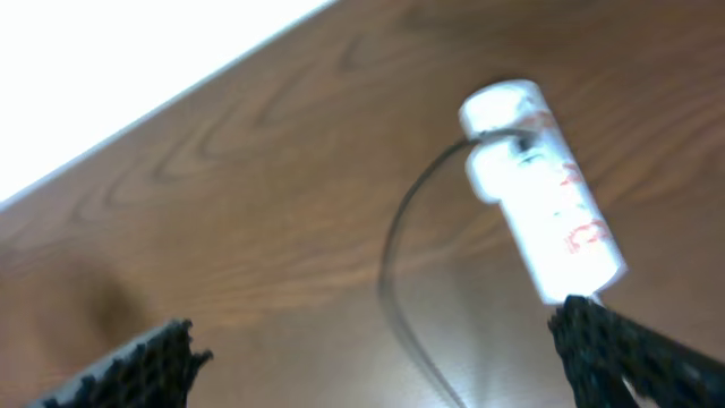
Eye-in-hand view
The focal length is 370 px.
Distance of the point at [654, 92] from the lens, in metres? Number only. 0.33
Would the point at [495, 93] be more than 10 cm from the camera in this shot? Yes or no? Yes
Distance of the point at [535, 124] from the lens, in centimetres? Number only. 34
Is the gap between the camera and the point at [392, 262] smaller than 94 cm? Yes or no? Yes
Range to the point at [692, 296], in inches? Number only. 12
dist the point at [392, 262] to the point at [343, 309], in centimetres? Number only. 8
